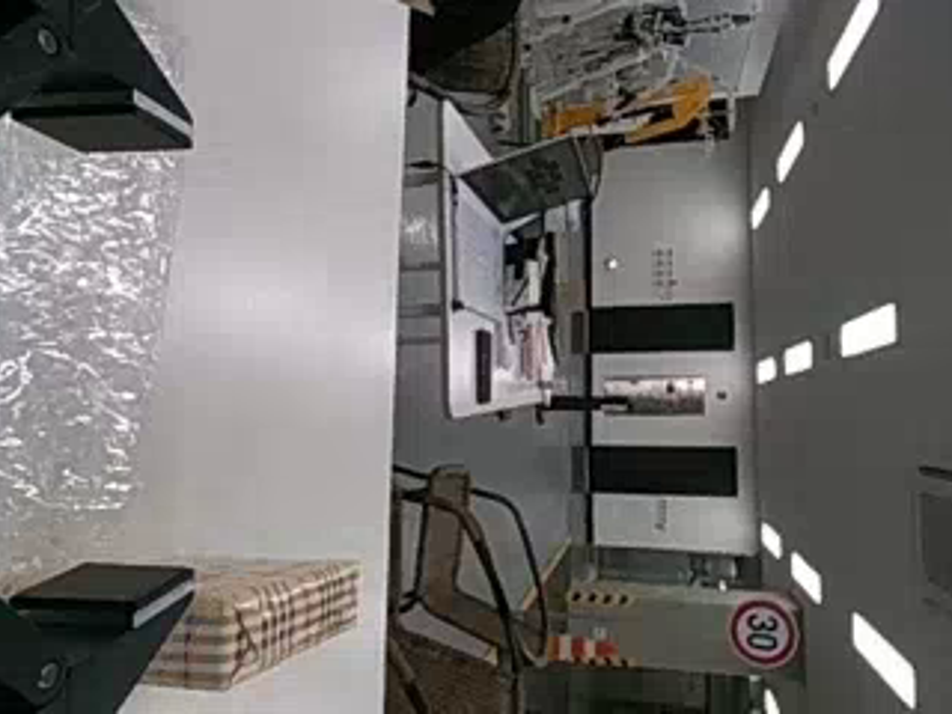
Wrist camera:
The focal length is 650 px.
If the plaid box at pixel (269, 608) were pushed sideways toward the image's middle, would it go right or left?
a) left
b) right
b)
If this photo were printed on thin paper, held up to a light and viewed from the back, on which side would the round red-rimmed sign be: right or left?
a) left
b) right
a)
